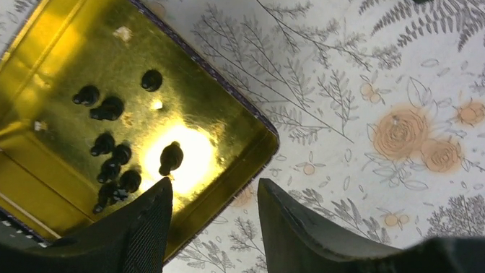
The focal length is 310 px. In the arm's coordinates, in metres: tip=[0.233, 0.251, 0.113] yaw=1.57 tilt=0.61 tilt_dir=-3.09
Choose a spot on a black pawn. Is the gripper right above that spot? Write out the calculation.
Black pawn: pixel (85, 97)
Where the gripper would land: (221, 132)
Gap right in the image ≈ -0.103 m
Gap up in the image ≈ 0.030 m
Image right, in the arm's axes = (cos(yaw), sin(yaw)) = (cos(1.57), sin(1.57)) = (0.001, 1.000)
Image up, in the arm's axes = (-sin(yaw), cos(yaw)) = (-1.000, 0.001)
Move = gap right × image right + gap up × image up = -0.103 × (0.001, 1.000) + 0.030 × (-1.000, 0.001) = (-0.030, -0.103) m
New position = tip + move = (0.233, 0.251) + (-0.030, -0.103) = (0.203, 0.148) m
Length of the move = √((-0.030)² + (-0.103)²) = 0.107 m
Lined up (within 0.02 m)? 0.107 ≥ 0.02, so no
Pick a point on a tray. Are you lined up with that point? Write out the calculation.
Tray: pixel (92, 40)
Where the gripper would land: (221, 132)
Gap right in the image ≈ -0.096 m
Gap up in the image ≈ 0.072 m
Image right, in the arm's axes = (cos(yaw), sin(yaw)) = (cos(1.57), sin(1.57)) = (0.001, 1.000)
Image up, in the arm's axes = (-sin(yaw), cos(yaw)) = (-1.000, 0.001)
Move = gap right × image right + gap up × image up = -0.096 × (0.001, 1.000) + 0.072 × (-1.000, 0.001) = (-0.072, -0.096) m
New position = tip + move = (0.233, 0.251) + (-0.072, -0.096) = (0.161, 0.155) m
Length of the move = √((-0.072)² + (-0.096)²) = 0.120 m
Lined up (within 0.02 m)? 0.120 ≥ 0.02, so no
